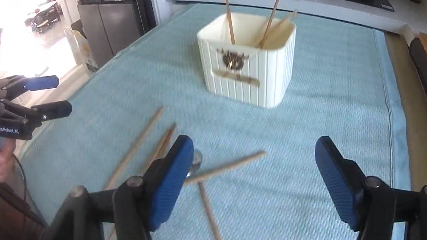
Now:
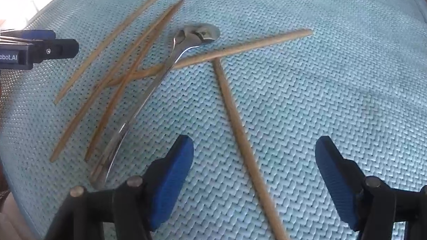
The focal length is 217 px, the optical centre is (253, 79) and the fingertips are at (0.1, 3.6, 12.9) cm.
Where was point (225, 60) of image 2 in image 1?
[206, 181]
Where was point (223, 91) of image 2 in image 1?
[205, 203]
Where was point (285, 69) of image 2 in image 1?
[245, 185]
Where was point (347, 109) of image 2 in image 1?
[286, 211]
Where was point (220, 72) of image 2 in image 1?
[203, 191]
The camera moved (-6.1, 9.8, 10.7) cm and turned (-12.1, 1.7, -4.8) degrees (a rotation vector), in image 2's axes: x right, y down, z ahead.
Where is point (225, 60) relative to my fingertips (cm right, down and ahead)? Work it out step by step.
Same point in image 1: (206, 181)
Lens distortion: too large to triangulate
Depth by eye ≈ 20.7 cm
Right of the camera = (x - centre x) * depth / focal length = (225 - 253) * 20.7 / 217 = -2.7 cm
Down from the camera = (y - centre y) * depth / focal length = (60 - 79) * 20.7 / 217 = -1.8 cm
From the fingertips = (right, down, depth) - fingertips = (-2.7, -1.8, 20.7) - (0.1, 3.6, 12.9) = (-2.8, -5.4, 7.8) cm
If I closed now, would that point be between the fingertips? no
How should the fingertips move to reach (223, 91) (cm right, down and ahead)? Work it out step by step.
Same point in image 1: (205, 203)
Lens distortion: too large to triangulate
Depth by eye ≈ 18.0 cm
Right of the camera = (x - centre x) * depth / focal length = (223 - 253) * 18.0 / 217 = -2.5 cm
Down from the camera = (y - centre y) * depth / focal length = (91 - 79) * 18.0 / 217 = 1.0 cm
From the fingertips = (right, down, depth) - fingertips = (-2.5, 1.0, 18.0) - (0.1, 3.6, 12.9) = (-2.6, -2.6, 5.1) cm
If I closed now, would that point be between the fingertips? no
